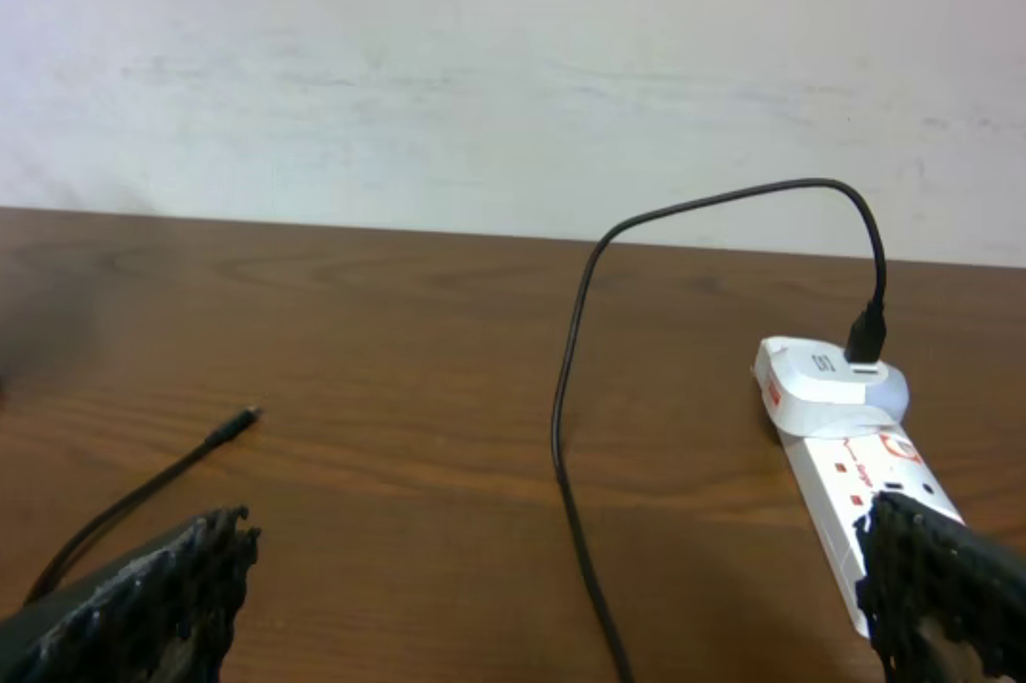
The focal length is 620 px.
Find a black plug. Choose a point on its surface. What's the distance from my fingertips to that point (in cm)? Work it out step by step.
Where the fingertips would meet: at (536, 564), depth ≈ 9.5 cm
Black plug: at (864, 345), depth ≈ 34.7 cm
Forward = object depth − fingertip depth = 34.7 − 9.5 = 25.2 cm
Right of the fingertips ≈ 18.3 cm
Down from the fingertips ≈ -3.0 cm
Total distance = √(forward² + right² + down²) = √(25.2² + 18.3² + (-3.0)²) = 31.3 cm
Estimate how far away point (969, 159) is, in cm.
55.0
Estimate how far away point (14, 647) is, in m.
0.06
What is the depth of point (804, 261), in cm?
58.1
